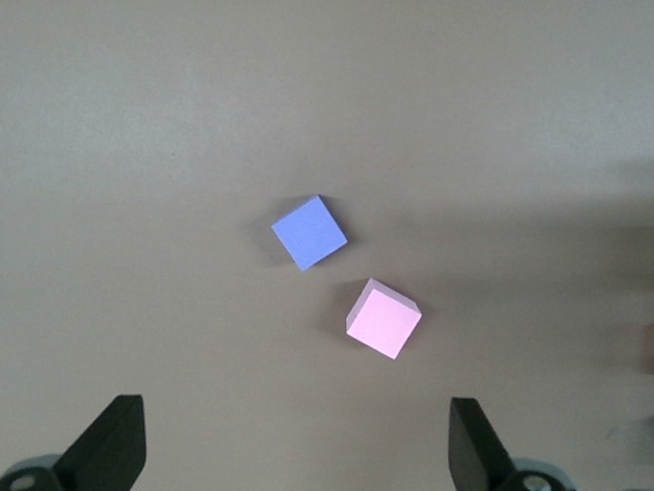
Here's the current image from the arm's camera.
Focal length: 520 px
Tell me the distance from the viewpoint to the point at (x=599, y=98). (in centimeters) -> 60.6 cm
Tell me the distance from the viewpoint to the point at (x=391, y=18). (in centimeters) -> 58.7 cm
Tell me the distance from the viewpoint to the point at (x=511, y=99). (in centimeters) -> 60.4 cm
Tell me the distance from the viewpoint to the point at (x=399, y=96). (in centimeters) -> 60.2 cm
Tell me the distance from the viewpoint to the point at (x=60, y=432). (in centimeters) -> 65.9 cm
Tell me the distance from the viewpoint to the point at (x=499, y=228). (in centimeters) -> 62.8 cm
